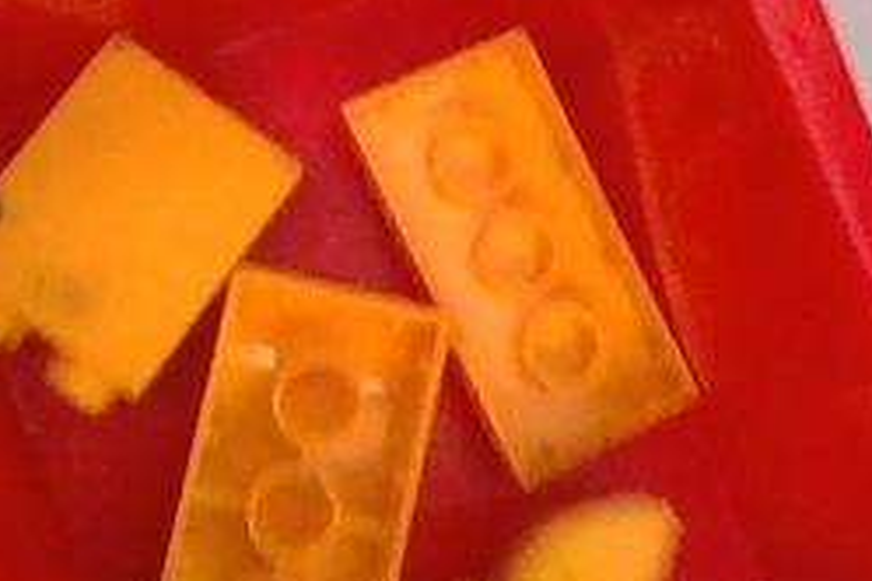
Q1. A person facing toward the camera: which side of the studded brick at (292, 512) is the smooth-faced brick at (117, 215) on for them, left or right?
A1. Right.

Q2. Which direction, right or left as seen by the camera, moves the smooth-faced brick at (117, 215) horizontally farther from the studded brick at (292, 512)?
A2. Left.

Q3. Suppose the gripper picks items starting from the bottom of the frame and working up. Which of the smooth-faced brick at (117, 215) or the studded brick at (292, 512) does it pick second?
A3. The smooth-faced brick.

